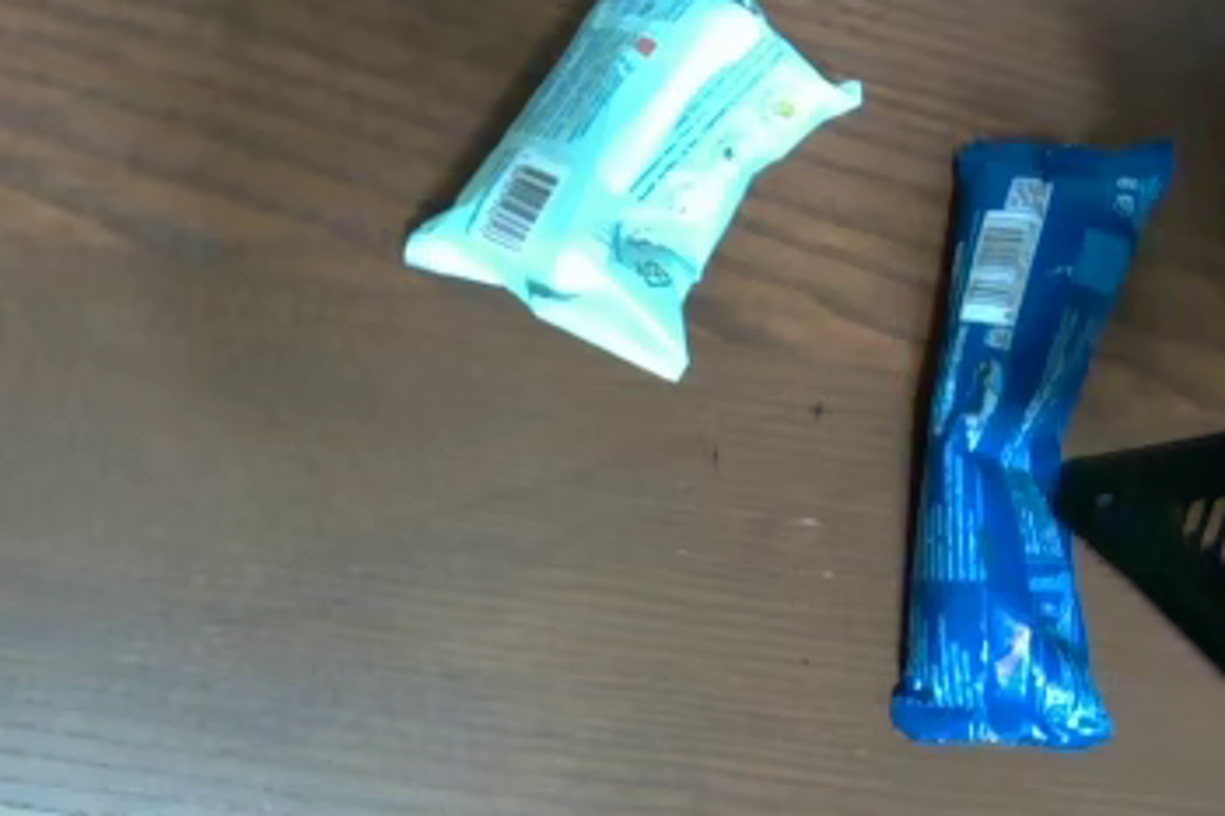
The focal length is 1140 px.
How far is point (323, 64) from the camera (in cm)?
32.9
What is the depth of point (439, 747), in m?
0.335
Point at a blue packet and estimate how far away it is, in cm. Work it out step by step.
Location: (1055, 201)
Edges: (999, 742), (1063, 150)
Size in pixels = √((1063 − 999)² + (742 − 150)²) = 595 px
Physical size ≈ 18.5 cm
Distance = focal length × physical size ÷ size in pixels = 1140 × 18.5 ÷ 595 = 35.4 cm
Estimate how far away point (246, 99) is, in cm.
32.5
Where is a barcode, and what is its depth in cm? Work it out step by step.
Location: (533, 183)
Edges: (501, 242), (539, 167)
Size in pixels = √((539 − 501)² + (242 − 167)²) = 84 px
Physical size ≈ 2.3 cm
Distance = focal length × physical size ÷ size in pixels = 1140 × 2.3 ÷ 84 = 31.2 cm
